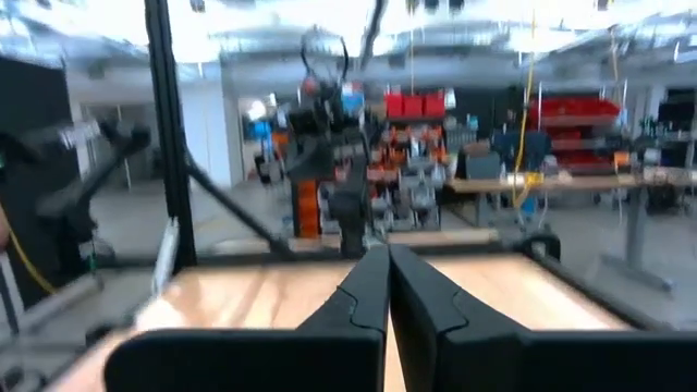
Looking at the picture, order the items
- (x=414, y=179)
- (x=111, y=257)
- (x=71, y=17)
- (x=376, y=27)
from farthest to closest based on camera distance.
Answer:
1. (x=71, y=17)
2. (x=376, y=27)
3. (x=414, y=179)
4. (x=111, y=257)

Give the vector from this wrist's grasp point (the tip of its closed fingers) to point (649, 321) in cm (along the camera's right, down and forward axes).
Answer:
(38.6, 14.5, 35.4)

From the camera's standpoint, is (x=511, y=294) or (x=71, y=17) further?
(x=71, y=17)

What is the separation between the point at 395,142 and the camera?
7.418 feet

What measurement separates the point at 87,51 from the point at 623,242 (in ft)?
21.17

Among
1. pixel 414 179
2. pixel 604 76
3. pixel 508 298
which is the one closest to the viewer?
pixel 508 298

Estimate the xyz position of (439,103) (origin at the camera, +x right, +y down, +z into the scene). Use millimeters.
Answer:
(564, -593, 2224)

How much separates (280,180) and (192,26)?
15.725 ft

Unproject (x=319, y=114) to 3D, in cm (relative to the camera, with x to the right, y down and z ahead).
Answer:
(-4.5, -12.5, 53.0)

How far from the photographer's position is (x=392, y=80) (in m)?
4.71

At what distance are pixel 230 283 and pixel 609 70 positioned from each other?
5.72 metres

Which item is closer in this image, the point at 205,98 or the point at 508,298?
the point at 508,298

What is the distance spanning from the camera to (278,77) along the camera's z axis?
479.4 centimetres

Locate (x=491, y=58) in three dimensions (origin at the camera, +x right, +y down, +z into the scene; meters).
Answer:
(1.884, -1.858, 4.668)

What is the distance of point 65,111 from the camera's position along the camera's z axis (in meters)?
2.54

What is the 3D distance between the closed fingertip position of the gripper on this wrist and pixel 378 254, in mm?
15

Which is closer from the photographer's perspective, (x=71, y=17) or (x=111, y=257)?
(x=111, y=257)

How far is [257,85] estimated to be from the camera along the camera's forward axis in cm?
479.8

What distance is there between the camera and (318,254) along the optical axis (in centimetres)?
75.0

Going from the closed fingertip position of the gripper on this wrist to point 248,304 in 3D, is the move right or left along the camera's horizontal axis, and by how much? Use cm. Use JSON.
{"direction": "left", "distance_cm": 17.7}

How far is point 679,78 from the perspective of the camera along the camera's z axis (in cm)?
458.0

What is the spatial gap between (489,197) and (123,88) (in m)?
4.73

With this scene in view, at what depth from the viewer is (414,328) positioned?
2.94 inches

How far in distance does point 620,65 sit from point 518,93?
1.44m

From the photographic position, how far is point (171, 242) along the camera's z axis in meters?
0.70

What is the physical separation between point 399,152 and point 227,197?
1.66 meters

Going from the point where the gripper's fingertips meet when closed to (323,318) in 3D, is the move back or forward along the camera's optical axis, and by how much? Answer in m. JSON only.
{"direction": "back", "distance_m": 0.047}
